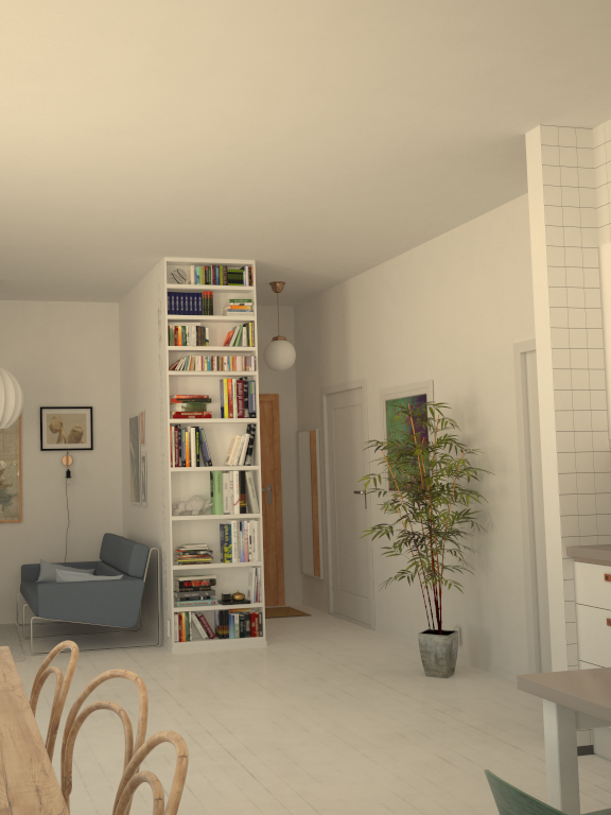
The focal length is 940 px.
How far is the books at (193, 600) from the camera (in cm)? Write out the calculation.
Endpoints: (177, 600), (214, 599)
Real size ≈ 27.2 cm
Size in the image = √((214 - 177)² + (600 - 599)²) = 37 px
Distance = focal length × real size / size in the image = 940 × 27.2 / 37 = 691.0 cm
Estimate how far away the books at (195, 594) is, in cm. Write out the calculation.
Endpoints: (175, 595), (215, 594)
Real size ≈ 29.9 cm
Size in the image = √((215 - 175)² + (595 - 594)²) = 40 px
Distance = focal length × real size / size in the image = 940 × 29.9 / 40 = 702.6 cm
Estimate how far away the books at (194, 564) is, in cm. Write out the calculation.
Endpoints: (177, 565), (210, 562)
Real size ≈ 25.0 cm
Size in the image = √((210 - 177)² + (565 - 562)²) = 33 px
Distance = focal length × real size / size in the image = 940 × 25.0 / 33 = 712.1 cm
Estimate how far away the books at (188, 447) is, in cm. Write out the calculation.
Endpoints: (188, 428), (189, 466)
Real size ≈ 28.8 cm
Size in the image = √((189 - 188)² + (466 - 428)²) = 38 px
Distance = focal length × real size / size in the image = 940 × 28.8 / 38 = 712.4 cm
